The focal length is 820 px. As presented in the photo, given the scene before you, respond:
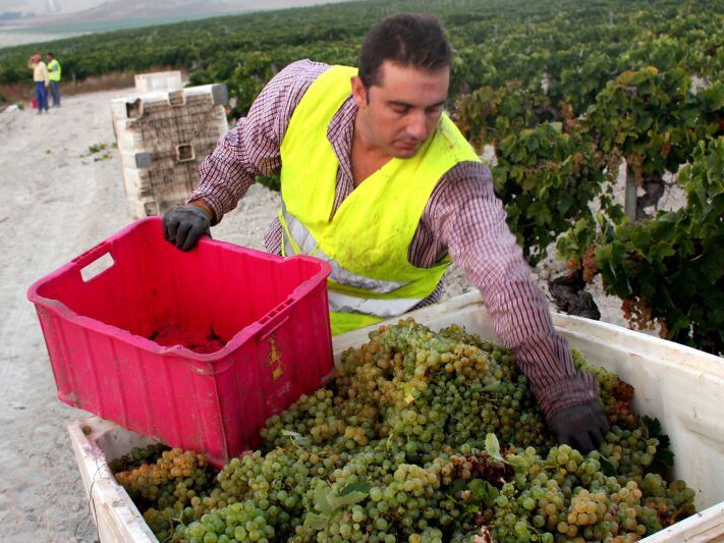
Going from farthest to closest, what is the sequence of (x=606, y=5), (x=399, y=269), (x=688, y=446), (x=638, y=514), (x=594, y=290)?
(x=606, y=5)
(x=594, y=290)
(x=399, y=269)
(x=688, y=446)
(x=638, y=514)

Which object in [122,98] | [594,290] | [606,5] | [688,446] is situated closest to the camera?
[688,446]

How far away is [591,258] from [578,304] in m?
0.38

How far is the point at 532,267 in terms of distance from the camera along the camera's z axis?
19.8ft

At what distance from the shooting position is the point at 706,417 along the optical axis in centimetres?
187

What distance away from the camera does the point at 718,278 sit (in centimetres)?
362

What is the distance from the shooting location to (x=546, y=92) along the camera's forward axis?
8.79 m

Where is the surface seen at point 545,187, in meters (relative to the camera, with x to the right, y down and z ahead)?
(1.18, -0.54, 5.26)

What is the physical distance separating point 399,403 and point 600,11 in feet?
113

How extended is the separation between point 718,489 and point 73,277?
1835 mm

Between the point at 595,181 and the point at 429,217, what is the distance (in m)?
3.48

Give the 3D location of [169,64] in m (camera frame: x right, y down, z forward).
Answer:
(-6.74, -7.25, 28.73)

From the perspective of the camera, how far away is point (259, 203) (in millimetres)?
9925

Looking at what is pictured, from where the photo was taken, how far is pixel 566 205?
5.35 m

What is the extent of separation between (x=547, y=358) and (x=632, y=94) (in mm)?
4758

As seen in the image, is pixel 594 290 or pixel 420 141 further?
pixel 594 290

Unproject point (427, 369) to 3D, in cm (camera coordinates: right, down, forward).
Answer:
(15, 23, 189)

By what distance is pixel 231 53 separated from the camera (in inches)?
932

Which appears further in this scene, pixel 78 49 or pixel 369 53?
pixel 78 49

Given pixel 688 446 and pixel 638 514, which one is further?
pixel 688 446

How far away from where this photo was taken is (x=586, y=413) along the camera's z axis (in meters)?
1.85

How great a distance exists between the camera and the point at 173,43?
109 ft

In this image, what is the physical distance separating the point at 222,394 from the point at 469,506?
23.1 inches
